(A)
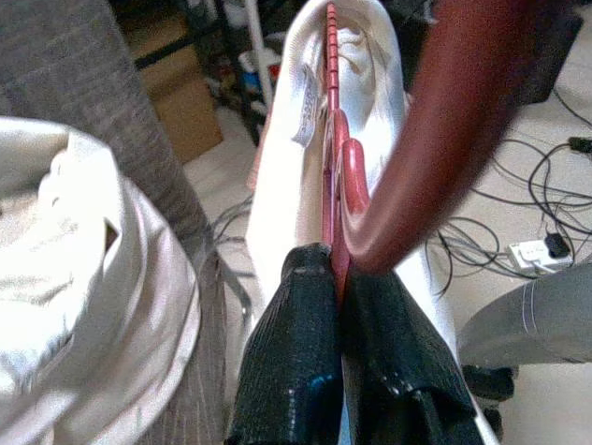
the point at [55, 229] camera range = 37.3cm
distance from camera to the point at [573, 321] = 37.0cm
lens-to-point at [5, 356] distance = 25.2cm
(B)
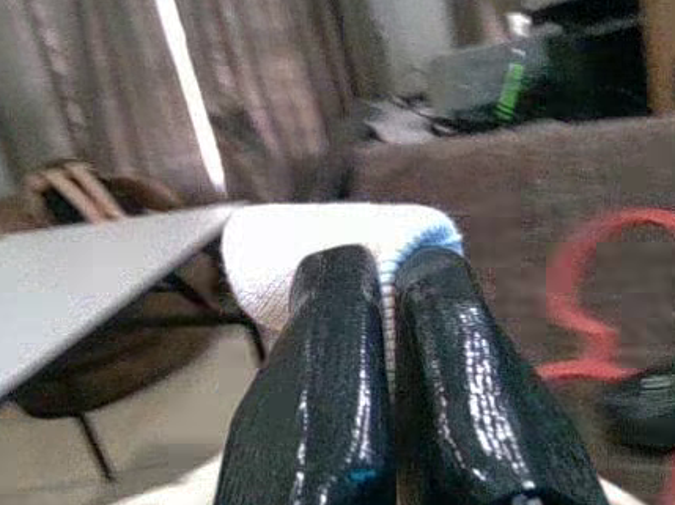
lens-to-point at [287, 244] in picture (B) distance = 11.9cm
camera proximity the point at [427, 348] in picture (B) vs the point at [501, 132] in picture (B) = The point at [427, 348] in picture (B)
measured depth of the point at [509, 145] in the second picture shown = 53.4cm
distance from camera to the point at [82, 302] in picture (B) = 91.1cm
